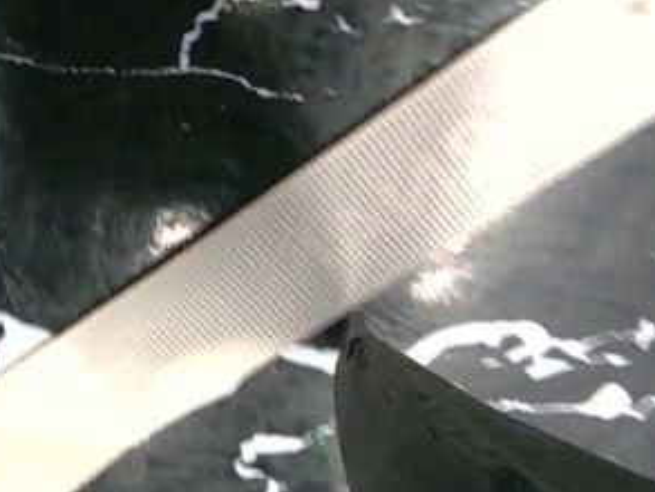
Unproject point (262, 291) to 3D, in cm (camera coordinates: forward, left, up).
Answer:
(14.7, 1.0, -0.7)

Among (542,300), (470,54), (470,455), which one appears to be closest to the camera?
(470,455)

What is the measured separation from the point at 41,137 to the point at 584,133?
0.246 feet

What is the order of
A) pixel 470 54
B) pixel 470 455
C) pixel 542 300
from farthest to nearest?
1. pixel 542 300
2. pixel 470 54
3. pixel 470 455

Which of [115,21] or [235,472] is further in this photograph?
[235,472]

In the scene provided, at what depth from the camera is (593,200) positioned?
0.151m

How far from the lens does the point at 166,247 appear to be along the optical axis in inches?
5.50

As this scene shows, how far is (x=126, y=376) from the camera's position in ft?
0.498

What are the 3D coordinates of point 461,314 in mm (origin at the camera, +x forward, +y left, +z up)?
(158, -20, -11)

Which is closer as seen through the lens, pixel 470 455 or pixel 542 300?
pixel 470 455

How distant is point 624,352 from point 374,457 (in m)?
0.056

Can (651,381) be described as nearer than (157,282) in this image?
No

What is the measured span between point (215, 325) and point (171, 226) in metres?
0.020

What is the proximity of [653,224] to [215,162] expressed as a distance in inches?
2.63

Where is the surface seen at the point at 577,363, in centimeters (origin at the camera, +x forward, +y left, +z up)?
(16.9, -3.9, -1.9)

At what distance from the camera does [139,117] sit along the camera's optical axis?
0.417 ft

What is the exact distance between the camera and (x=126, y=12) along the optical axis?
0.118 meters

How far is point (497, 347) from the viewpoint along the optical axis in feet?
0.539

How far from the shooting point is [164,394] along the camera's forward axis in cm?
15.6

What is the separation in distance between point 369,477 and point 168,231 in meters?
0.044

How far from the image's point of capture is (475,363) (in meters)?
0.165

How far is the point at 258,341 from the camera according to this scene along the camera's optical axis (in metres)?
0.153

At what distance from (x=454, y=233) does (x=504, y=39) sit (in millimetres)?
30
